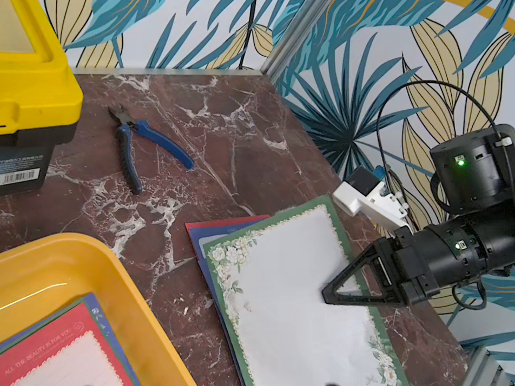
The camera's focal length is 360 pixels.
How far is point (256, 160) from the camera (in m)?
0.692
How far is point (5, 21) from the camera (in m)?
0.324
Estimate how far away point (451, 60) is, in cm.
66.4
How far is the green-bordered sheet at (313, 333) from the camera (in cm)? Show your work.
True size ≈ 16.4 cm
Endpoints: (237, 361), (377, 310)
Size in the image = √((377 − 237)² + (361 − 310)²) = 149 px
Depth = focal length × true size / size in the image = 360 × 16.4 / 149 = 39.6 cm
